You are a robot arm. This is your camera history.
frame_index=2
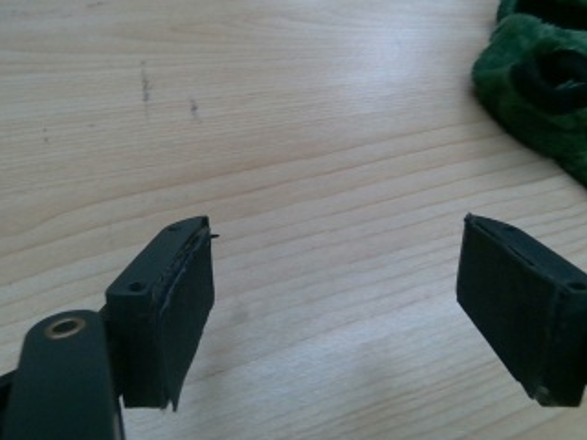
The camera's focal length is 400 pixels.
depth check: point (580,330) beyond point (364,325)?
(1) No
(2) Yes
1
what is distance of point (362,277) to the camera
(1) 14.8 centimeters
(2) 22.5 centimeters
1
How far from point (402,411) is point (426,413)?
0.8 centimeters
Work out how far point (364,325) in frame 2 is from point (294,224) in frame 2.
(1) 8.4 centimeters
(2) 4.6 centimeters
2
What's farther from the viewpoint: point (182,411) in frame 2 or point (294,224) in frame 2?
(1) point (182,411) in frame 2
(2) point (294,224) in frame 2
2
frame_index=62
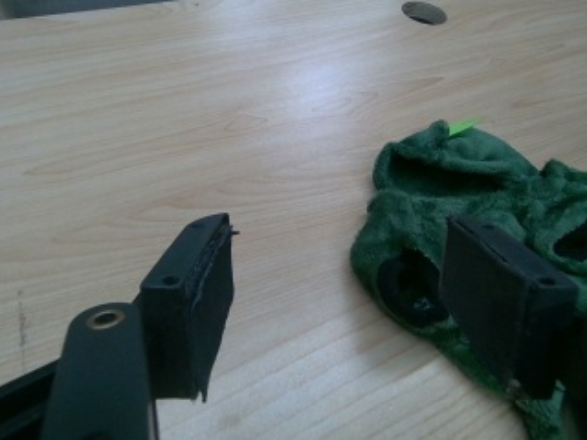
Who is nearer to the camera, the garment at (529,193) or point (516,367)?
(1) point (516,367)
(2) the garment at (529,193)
1
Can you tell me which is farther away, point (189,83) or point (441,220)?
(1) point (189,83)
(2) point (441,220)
1
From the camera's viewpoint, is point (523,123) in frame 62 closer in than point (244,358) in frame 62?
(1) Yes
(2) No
2
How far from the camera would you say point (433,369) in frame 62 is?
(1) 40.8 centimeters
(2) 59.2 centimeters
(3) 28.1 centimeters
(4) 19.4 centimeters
4
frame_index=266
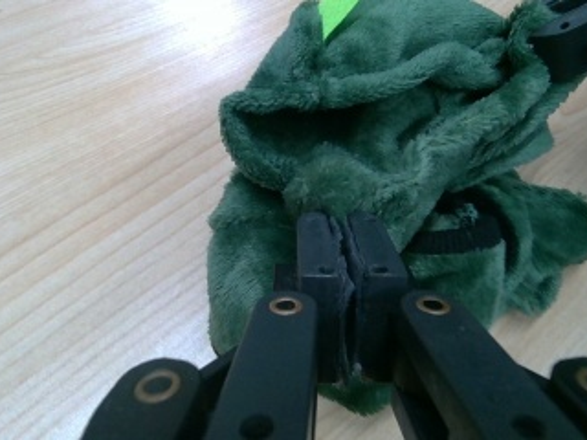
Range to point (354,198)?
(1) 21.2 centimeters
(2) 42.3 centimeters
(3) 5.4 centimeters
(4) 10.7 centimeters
4
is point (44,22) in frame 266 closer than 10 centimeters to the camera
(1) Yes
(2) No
2
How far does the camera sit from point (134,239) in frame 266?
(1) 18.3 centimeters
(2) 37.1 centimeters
1
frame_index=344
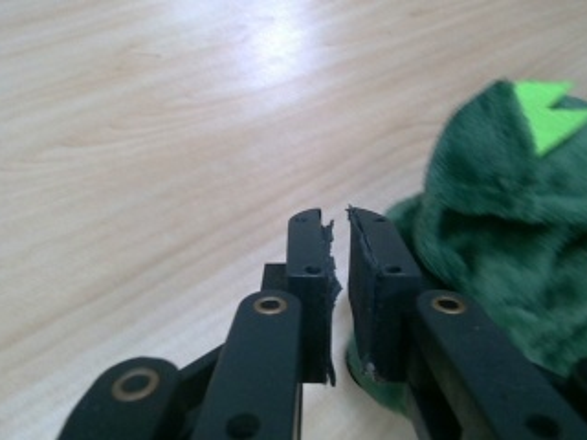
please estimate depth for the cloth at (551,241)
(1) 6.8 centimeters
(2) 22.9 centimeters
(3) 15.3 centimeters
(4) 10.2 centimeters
3
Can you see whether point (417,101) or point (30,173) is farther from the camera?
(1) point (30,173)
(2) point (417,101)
2
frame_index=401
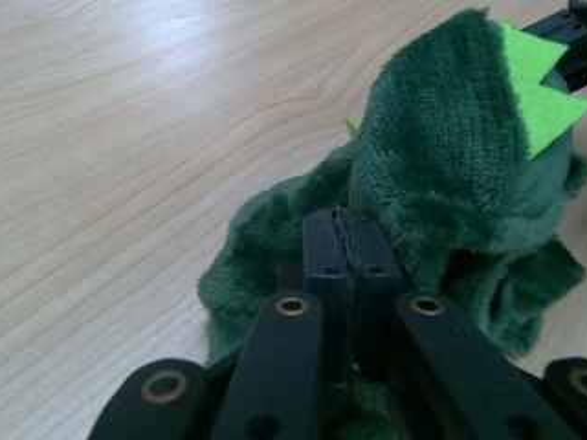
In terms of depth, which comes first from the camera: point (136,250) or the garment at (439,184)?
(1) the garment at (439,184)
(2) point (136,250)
1
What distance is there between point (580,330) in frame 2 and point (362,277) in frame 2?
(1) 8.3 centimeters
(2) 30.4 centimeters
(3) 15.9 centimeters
1
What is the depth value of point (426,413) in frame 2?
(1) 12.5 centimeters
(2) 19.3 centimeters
1
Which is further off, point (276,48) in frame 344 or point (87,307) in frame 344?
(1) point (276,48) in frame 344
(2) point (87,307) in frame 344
1
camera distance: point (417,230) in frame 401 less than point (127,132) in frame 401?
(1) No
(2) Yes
2
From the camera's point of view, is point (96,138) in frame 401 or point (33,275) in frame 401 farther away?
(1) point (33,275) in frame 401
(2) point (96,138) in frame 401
2
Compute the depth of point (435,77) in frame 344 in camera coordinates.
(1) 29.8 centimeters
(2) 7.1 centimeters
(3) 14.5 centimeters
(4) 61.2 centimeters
1
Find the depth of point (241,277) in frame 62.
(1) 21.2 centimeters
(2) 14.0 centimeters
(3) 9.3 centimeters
1
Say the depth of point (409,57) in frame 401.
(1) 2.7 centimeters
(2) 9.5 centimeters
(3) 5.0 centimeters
2
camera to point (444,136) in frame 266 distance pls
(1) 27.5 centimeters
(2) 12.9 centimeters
2
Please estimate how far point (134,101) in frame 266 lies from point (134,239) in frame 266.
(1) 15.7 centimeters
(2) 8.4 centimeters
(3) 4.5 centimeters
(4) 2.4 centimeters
2
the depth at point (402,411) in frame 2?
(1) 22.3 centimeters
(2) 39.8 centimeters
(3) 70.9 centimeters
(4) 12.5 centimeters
4
